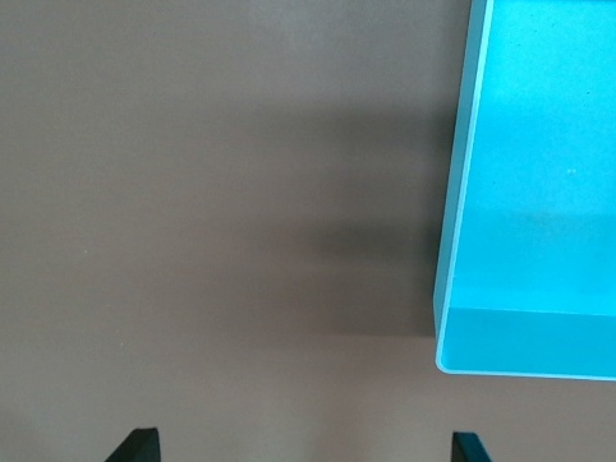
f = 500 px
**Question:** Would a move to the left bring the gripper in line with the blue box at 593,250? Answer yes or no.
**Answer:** no

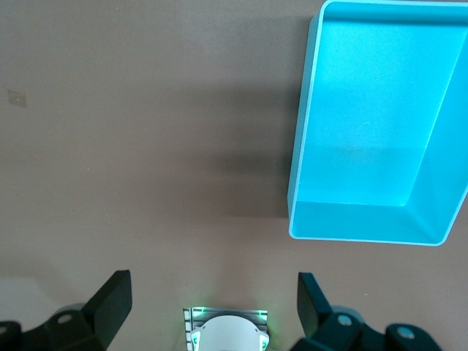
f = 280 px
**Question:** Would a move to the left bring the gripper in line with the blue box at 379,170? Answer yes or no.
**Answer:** no

